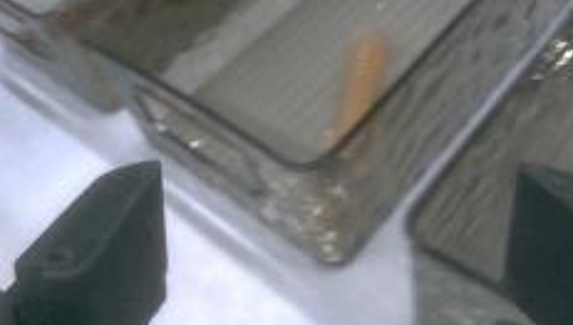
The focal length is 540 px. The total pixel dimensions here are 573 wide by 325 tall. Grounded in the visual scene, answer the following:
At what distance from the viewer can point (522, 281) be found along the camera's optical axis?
0.313 ft

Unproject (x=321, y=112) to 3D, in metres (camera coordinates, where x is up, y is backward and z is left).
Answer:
(0.028, -0.301, -0.019)

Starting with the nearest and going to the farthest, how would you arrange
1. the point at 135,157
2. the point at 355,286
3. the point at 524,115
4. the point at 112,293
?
the point at 112,293 → the point at 524,115 → the point at 355,286 → the point at 135,157

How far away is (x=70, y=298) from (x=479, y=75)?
0.23 metres

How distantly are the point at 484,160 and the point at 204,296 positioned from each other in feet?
0.44

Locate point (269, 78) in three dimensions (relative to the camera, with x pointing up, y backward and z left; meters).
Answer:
(0.051, -0.327, 0.011)

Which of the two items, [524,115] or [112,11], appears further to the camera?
[112,11]

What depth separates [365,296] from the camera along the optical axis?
231mm

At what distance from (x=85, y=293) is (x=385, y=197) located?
18.6cm

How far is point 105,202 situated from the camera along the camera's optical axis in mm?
80

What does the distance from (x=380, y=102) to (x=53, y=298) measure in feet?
0.49

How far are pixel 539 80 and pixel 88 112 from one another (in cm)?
26.3

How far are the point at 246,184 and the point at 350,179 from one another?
2.13 inches

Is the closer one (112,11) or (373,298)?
(373,298)

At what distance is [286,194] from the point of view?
209mm

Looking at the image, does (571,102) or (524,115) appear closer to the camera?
(524,115)

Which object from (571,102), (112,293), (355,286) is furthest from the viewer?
(571,102)

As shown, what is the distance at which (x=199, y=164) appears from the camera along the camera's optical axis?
270mm

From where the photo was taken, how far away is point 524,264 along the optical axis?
0.310 ft

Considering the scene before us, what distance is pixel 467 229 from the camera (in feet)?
0.72

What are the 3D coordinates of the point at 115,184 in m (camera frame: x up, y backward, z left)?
(-0.004, -0.085, 0.027)

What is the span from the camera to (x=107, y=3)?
30.0cm

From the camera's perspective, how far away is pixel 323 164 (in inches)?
7.18
